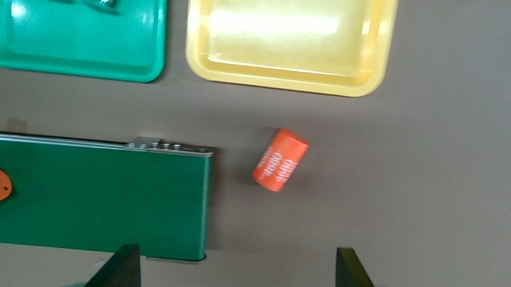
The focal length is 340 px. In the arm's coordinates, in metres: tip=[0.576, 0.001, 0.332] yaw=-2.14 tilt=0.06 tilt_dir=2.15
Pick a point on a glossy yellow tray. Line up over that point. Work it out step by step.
Glossy yellow tray: pixel (294, 2)
Spot straight below the gripper: (259, 135)
Gap right in the picture ≈ 0.050 m
Gap up in the picture ≈ 0.186 m
Picture right, in the arm's axes = (cos(yaw), sin(yaw)) = (cos(-2.14), sin(-2.14)) = (-0.539, -0.842)
Picture up, in the arm's axes = (-sin(yaw), cos(yaw)) = (0.842, -0.539)
Move = gap right · picture right + gap up · picture up = 0.050 · (-0.539, -0.842) + 0.186 · (0.842, -0.539) = (0.130, -0.142) m
New position = tip + move = (0.576, 0.001) + (0.130, -0.142) = (0.706, -0.141) m
Distance to move = √(0.130² + (-0.142)²) = 0.193 m
Lined up before moving (within 0.02 m)? 0.193 ≥ 0.02, so no
